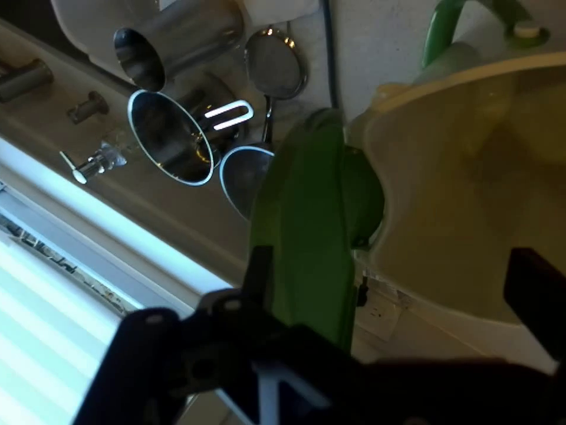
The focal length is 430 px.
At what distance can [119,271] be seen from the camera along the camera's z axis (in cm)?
92.5

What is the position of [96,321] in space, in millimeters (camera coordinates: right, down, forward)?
(-333, 196, 799)

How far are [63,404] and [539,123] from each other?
2.599 feet

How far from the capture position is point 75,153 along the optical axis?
2.953 feet

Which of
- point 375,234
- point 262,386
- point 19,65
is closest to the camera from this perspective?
point 262,386

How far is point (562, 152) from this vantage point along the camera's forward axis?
46.1 centimetres

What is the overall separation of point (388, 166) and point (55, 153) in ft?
2.586

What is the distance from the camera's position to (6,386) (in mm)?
719

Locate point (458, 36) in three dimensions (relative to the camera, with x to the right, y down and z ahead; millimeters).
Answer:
(171, -171, 412)

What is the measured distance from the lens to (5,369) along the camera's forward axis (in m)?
0.733

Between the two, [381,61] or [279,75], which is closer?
[381,61]

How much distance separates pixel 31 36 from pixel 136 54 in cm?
56.4

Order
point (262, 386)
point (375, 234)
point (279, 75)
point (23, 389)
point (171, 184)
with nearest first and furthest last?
point (262, 386) → point (375, 234) → point (279, 75) → point (23, 389) → point (171, 184)

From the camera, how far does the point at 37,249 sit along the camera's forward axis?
0.957 metres

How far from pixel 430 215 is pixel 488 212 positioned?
8.0 centimetres

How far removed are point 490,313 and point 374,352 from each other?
42.3cm

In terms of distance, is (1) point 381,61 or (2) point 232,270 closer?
(1) point 381,61

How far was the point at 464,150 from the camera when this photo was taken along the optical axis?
0.515m

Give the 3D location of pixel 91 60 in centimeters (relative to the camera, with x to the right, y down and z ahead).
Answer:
(-38.7, -30.9, 90.4)

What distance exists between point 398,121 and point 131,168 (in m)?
0.709

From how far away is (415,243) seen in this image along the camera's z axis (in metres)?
0.435

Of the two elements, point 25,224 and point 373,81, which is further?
point 25,224

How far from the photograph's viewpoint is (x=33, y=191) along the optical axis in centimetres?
97.6
